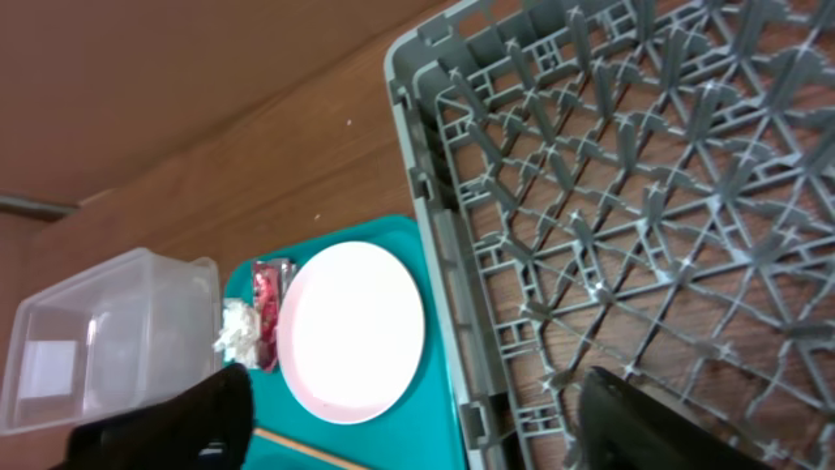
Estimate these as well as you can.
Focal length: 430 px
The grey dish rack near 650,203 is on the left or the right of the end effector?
right
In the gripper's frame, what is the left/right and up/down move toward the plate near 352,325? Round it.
7 cm left, then 21 cm down
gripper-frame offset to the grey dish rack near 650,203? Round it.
18 cm right, then 4 cm down, then 23 cm forward
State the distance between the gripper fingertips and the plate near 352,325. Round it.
37 cm
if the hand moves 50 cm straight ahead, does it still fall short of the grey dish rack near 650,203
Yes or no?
no
